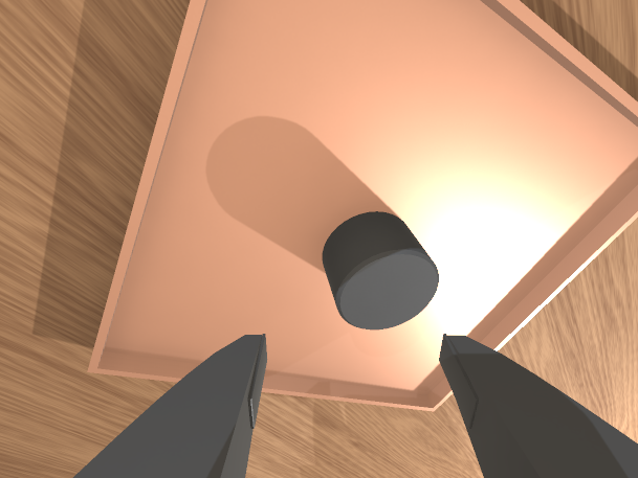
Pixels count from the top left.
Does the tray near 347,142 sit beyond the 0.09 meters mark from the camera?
yes
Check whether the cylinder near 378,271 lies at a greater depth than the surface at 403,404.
no
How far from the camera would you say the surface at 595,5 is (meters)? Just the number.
0.120
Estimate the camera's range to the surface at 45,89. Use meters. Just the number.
0.104
